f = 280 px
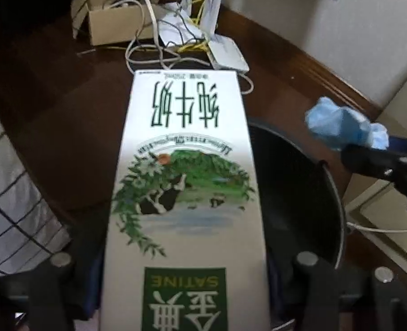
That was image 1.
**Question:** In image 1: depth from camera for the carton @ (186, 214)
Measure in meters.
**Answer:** 0.090

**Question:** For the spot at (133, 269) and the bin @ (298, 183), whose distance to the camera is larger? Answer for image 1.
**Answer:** bin @ (298, 183)

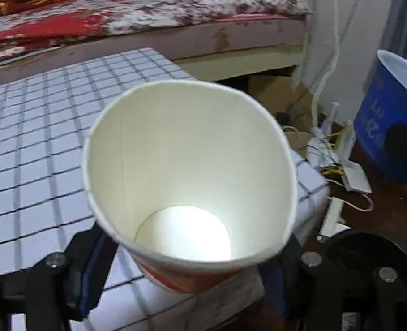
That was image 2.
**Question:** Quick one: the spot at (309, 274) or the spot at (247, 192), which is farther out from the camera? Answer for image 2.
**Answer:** spot at (247, 192)

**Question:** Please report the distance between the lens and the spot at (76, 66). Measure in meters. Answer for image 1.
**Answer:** 0.633

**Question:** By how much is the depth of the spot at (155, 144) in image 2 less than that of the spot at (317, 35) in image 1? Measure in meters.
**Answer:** 0.561

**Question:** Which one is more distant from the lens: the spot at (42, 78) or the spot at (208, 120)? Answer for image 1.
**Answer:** spot at (42, 78)

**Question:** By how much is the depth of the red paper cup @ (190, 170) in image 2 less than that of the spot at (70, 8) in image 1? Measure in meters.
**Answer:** 0.646

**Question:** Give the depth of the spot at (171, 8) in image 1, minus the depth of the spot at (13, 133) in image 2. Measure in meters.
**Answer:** 0.473

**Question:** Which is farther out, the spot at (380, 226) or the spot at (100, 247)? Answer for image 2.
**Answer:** spot at (380, 226)

